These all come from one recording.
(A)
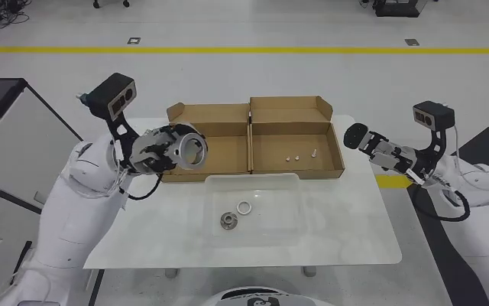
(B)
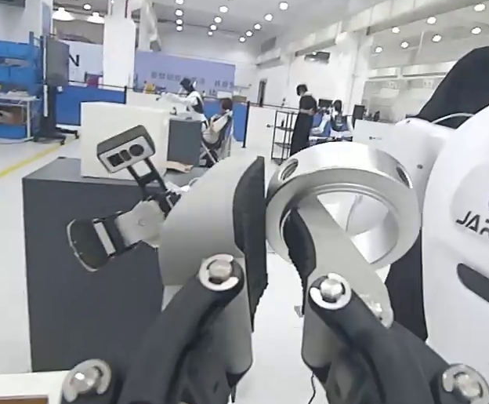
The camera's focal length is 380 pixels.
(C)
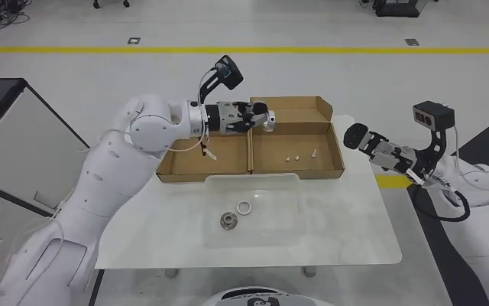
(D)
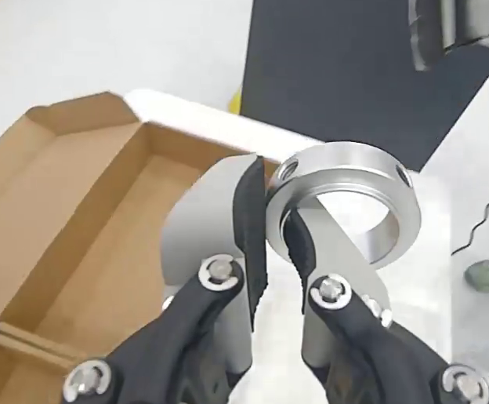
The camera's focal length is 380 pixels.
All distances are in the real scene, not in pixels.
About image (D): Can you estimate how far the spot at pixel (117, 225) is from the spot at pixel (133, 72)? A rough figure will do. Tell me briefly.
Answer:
roughly 147 centimeters
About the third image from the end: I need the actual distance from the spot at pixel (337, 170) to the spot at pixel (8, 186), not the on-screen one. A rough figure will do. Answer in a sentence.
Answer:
The distance is about 476 centimeters.
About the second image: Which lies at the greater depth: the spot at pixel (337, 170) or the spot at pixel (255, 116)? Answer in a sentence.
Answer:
The spot at pixel (255, 116), it's more distant.
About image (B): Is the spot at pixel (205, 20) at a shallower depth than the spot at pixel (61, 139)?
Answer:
no
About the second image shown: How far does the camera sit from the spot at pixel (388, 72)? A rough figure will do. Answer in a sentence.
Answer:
The camera is 750 centimeters from the spot at pixel (388, 72).
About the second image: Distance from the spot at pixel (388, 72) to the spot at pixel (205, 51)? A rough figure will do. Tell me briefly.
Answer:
roughly 397 centimeters
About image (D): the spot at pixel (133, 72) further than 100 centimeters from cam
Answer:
yes
